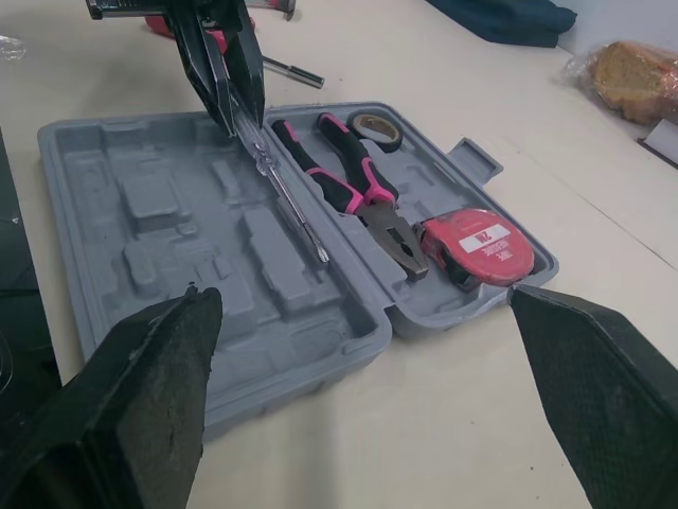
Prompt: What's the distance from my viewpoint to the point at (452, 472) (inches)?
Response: 6.8 inches.

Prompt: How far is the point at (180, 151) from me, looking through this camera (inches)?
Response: 10.3 inches.

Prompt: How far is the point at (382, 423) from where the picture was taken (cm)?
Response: 18.0 centimetres.

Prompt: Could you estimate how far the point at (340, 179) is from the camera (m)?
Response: 0.262 metres.

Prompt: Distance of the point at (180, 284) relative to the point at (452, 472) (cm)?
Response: 14.4 centimetres.

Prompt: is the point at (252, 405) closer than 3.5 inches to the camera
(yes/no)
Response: No.

